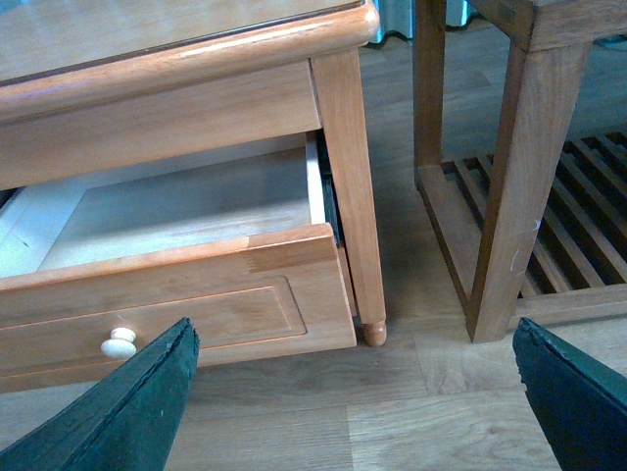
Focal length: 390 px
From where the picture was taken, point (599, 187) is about 0.709 metres away.
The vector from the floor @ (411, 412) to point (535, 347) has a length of 0.517 metres.
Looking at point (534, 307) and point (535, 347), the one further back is point (534, 307).
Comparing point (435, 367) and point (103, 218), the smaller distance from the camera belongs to point (103, 218).
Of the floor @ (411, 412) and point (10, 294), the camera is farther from the floor @ (411, 412).
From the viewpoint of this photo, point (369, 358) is 0.618 metres away.
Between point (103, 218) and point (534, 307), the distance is 0.605 metres.
